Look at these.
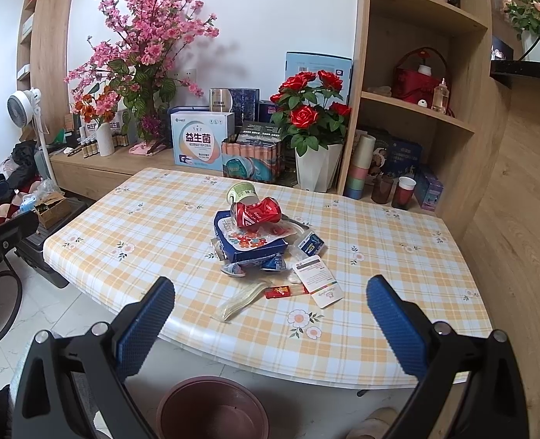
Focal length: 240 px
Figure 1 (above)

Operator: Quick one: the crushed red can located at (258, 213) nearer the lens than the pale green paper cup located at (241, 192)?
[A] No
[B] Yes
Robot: B
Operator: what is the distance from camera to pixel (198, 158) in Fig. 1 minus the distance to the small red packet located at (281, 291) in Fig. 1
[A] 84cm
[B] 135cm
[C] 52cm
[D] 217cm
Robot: C
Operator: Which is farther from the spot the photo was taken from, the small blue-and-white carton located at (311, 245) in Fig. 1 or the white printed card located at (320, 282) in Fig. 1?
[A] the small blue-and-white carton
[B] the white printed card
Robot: A
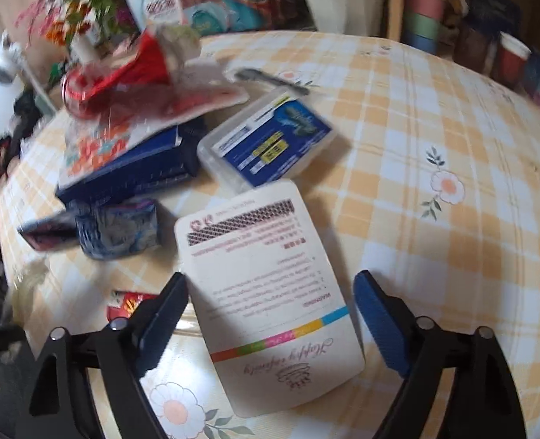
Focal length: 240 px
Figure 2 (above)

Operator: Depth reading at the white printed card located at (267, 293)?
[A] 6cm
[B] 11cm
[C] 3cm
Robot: B
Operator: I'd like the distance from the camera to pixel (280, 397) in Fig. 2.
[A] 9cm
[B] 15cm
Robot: A
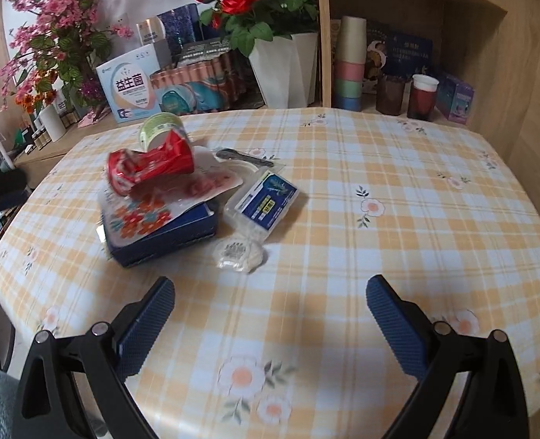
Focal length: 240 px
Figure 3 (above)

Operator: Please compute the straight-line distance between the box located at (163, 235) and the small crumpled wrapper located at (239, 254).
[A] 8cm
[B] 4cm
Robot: A
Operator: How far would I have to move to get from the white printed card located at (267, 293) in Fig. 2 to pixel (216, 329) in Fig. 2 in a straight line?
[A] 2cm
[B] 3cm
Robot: B
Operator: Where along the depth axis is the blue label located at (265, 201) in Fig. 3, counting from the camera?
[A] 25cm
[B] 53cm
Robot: A
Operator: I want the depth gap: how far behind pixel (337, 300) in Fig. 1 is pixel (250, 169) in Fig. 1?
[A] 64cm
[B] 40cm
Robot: B
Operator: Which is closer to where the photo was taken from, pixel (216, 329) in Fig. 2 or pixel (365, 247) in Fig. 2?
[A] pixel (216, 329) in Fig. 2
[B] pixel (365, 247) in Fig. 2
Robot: A
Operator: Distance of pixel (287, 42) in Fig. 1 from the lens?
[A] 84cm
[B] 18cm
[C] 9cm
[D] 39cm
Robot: A
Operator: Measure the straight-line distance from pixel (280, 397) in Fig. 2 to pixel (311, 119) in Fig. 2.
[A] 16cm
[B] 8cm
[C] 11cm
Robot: A
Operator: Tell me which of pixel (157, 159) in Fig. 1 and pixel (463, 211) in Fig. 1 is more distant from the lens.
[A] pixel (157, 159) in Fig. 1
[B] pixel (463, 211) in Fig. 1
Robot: A
